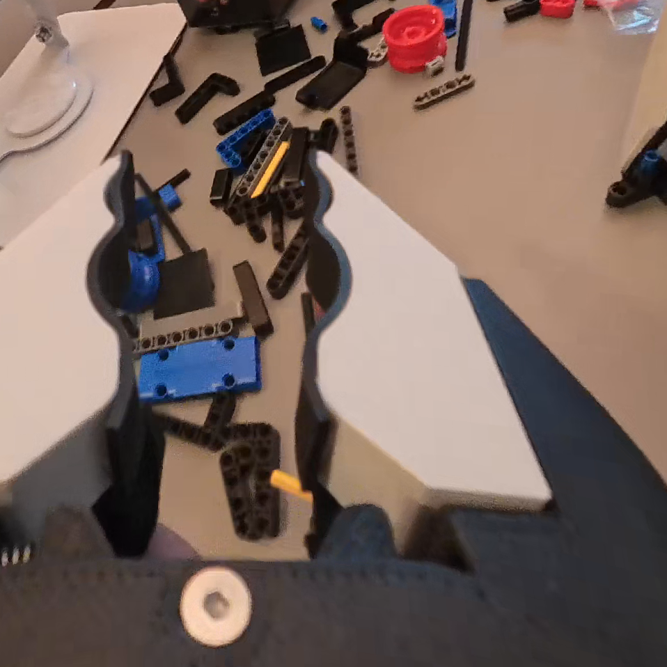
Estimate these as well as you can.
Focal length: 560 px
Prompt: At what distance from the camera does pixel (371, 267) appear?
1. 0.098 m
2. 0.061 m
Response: 1

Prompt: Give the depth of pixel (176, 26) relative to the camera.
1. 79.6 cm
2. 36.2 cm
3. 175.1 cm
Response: 2

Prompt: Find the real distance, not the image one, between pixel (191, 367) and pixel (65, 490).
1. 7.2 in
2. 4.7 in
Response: 1

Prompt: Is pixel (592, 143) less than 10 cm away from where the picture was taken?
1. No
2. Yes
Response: 1

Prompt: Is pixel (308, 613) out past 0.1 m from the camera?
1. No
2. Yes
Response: 1

